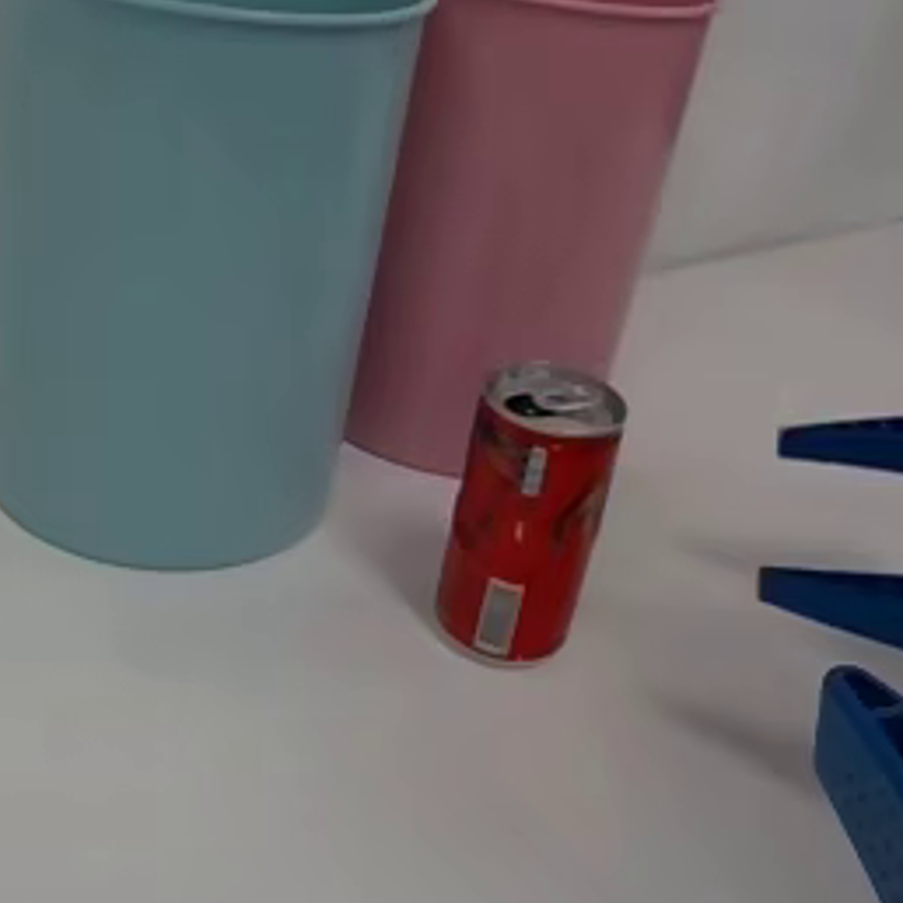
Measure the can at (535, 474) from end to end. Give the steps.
Physical span ~ 10.7 cm
Endpoints: (490, 659), (562, 370)
Span in pixels = sqrt((562 - 490)**2 + (659 - 370)**2) = 298 px
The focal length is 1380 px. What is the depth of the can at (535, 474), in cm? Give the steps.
Distance = focal length * physical span / span in pixels = 1380 * 10.7 / 298 = 49.6 cm
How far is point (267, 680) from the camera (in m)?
0.473
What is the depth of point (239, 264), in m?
0.474
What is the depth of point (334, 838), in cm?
40.8
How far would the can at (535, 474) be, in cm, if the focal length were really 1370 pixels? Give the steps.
Distance = focal length * physical span / span in pixels = 1370 * 10.7 / 298 = 49.2 cm
